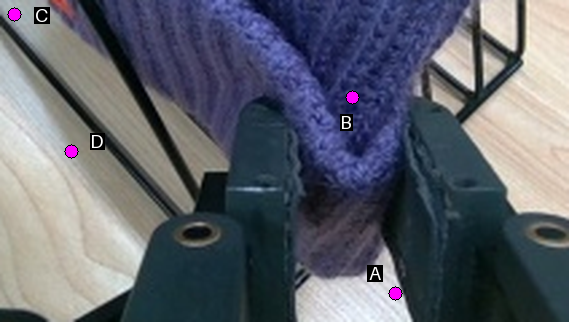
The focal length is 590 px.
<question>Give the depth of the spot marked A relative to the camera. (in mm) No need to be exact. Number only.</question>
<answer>216</answer>
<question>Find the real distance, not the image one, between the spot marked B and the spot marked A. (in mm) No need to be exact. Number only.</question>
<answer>150</answer>
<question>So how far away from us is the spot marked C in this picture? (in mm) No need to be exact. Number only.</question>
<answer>251</answer>
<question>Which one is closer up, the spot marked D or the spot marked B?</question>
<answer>spot marked B</answer>
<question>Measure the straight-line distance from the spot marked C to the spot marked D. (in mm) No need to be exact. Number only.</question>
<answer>73</answer>
